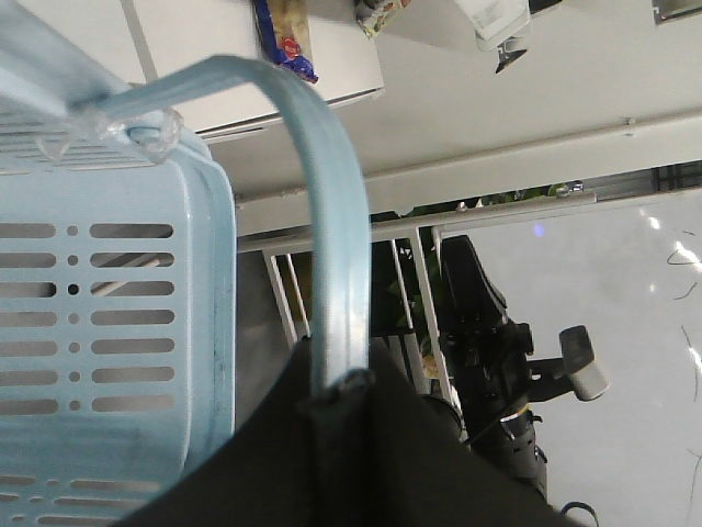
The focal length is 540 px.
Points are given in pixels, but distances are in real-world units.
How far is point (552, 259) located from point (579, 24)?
1.805 feet

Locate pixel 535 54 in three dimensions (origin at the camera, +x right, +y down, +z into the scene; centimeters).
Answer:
(46.2, -42.8, 126.7)

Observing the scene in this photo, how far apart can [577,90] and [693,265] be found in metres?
0.48

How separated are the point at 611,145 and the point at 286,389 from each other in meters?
1.42

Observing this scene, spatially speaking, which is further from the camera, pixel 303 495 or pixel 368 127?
pixel 368 127

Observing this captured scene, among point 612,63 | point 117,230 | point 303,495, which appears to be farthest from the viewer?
point 612,63

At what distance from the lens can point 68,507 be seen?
0.975 ft

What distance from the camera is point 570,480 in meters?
1.27

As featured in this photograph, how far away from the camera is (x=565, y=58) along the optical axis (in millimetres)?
1274

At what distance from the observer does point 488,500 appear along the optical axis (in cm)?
6.2

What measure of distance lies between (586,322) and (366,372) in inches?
46.59

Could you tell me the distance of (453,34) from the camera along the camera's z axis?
1.31 metres

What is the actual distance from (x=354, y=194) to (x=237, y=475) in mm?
50

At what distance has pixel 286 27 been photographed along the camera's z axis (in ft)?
2.28

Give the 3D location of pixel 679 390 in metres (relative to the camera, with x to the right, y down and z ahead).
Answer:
(0.714, 0.317, 1.134)

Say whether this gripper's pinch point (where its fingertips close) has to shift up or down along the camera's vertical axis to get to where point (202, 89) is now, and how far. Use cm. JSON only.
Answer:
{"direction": "up", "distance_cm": 6.8}

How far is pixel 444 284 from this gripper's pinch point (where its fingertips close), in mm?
343

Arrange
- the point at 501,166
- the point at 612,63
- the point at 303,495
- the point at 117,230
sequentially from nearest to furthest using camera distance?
the point at 303,495 → the point at 117,230 → the point at 612,63 → the point at 501,166

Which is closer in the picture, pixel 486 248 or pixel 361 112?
pixel 486 248

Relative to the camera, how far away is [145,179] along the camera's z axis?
0.31 meters

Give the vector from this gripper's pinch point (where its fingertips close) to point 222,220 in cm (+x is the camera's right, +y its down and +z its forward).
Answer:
(-6.9, -4.1, 20.3)

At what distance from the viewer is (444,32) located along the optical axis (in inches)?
51.83

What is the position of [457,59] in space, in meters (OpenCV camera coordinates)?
(0.297, -0.439, 1.334)

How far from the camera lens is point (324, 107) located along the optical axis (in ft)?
0.32

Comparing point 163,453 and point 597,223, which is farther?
point 597,223

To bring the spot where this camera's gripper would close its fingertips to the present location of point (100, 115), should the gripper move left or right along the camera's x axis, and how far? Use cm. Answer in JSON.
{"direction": "left", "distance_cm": 7.1}

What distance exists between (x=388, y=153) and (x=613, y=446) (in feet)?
2.90
